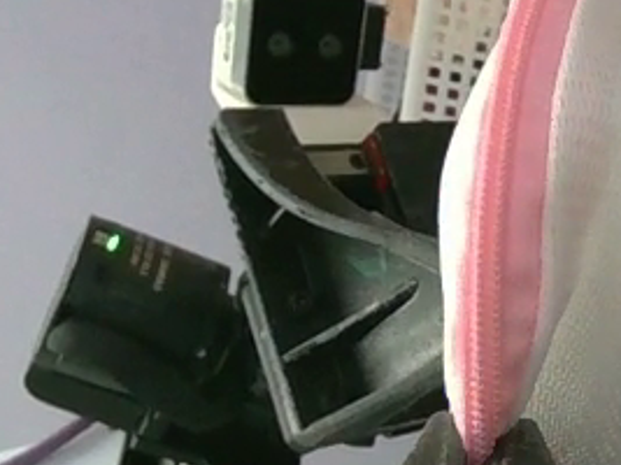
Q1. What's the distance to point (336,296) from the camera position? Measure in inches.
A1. 10.8in

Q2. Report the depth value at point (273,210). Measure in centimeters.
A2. 29.1cm

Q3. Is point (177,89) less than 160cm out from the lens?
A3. Yes

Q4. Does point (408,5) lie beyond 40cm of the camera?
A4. Yes

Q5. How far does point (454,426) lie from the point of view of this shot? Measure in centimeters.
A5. 12.8cm

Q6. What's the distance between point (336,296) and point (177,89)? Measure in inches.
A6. 24.9in

